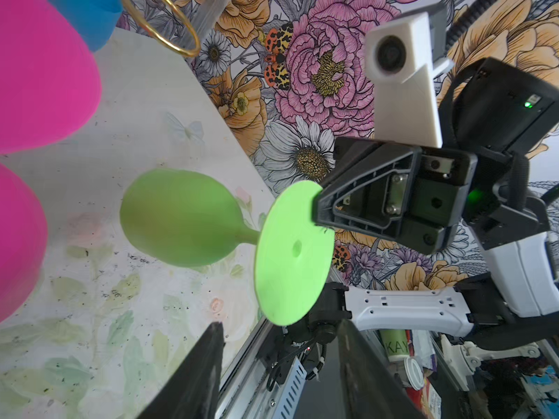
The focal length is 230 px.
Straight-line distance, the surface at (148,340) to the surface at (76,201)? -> About 0.208 meters.
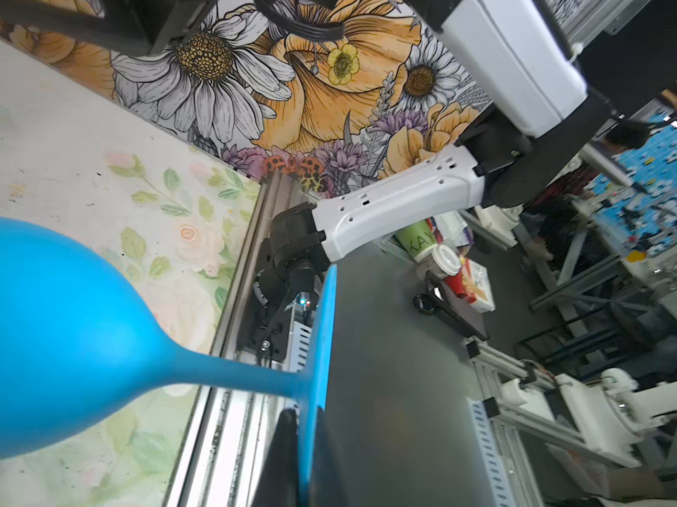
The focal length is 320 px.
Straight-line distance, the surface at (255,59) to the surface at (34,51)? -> About 0.421 meters.
